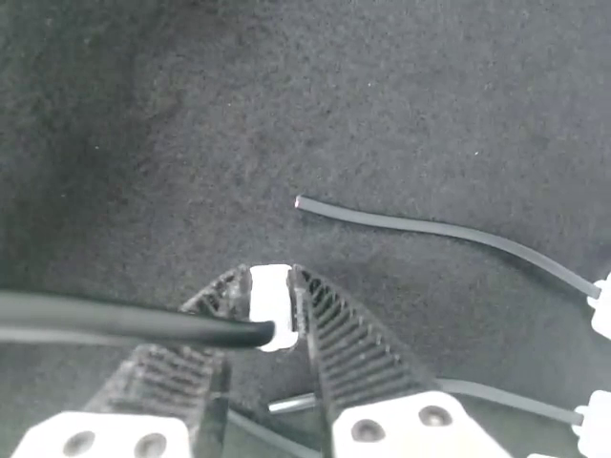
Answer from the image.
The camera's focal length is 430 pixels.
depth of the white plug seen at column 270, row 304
The depth is 12 centimeters.
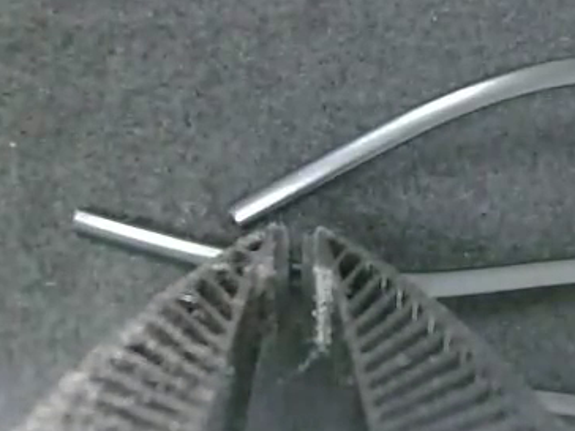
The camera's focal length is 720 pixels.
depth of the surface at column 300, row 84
The depth is 15 centimeters.
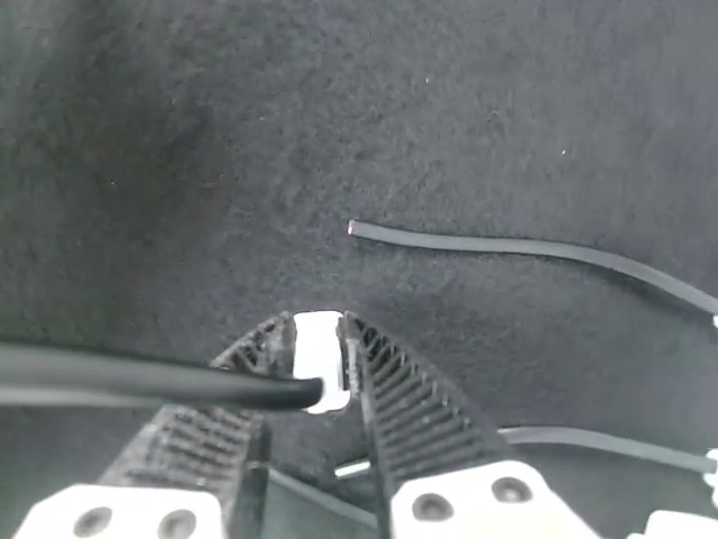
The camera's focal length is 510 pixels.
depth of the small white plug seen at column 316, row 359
The depth is 12 centimeters.
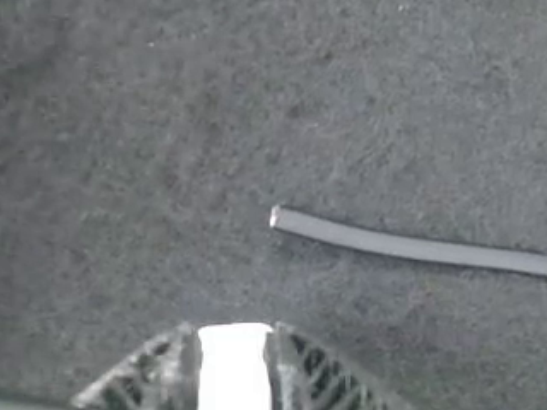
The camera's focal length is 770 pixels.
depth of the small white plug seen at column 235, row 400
The depth is 12 centimeters.
